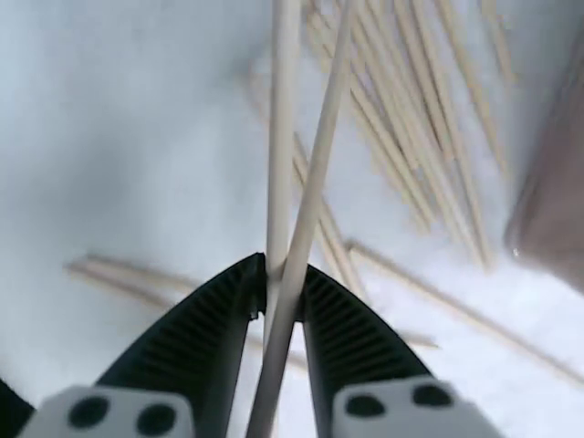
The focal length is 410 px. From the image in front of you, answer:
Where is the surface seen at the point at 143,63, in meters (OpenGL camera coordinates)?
(-0.064, 0.067, -0.186)

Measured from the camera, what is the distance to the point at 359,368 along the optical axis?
0.293 feet

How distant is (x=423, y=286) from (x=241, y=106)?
13.0 centimetres

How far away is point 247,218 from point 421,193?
0.282 feet

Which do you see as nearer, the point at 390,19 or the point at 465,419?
the point at 465,419

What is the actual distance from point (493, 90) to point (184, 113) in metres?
0.142

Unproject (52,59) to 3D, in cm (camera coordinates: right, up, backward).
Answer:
(-10.4, 6.8, -18.5)

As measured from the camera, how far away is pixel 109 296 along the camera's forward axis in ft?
0.700

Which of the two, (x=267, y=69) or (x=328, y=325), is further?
(x=267, y=69)

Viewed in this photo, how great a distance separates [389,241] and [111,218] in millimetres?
138

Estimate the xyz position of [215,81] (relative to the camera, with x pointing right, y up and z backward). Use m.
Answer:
(-0.032, 0.060, -0.189)

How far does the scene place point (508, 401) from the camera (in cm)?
23.7

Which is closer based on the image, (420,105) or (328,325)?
(328,325)

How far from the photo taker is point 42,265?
0.683ft

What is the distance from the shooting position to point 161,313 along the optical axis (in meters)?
0.217

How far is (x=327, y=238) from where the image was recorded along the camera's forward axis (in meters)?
0.210

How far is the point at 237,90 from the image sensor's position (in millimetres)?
190

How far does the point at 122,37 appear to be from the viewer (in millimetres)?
183

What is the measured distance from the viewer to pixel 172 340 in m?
0.097

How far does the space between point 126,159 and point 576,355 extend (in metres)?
0.260

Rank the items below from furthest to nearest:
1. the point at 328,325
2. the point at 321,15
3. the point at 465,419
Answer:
the point at 321,15 → the point at 328,325 → the point at 465,419

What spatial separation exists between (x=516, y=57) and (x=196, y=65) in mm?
144

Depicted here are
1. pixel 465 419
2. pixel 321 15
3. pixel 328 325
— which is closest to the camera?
pixel 465 419
